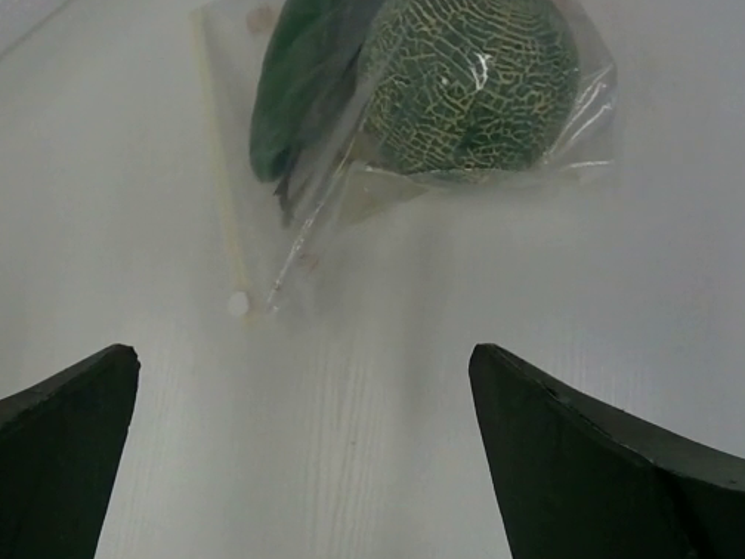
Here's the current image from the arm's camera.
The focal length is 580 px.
- Along the approach direction, how far is the dark green cucumber located at (x=305, y=33) past the fingertips? Give it in inches. Roughly is fine.
= 11
